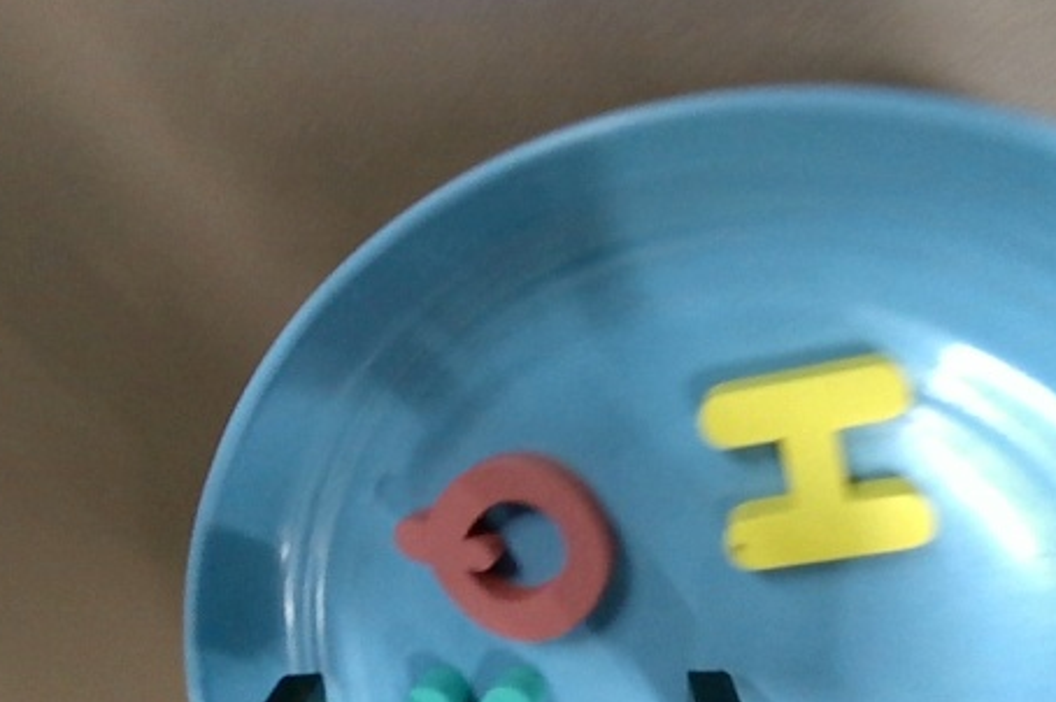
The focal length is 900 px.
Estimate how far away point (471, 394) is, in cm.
15.2
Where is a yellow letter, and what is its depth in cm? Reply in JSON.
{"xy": [826, 517], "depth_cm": 13.7}
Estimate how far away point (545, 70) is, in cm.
14.4
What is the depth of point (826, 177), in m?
0.124
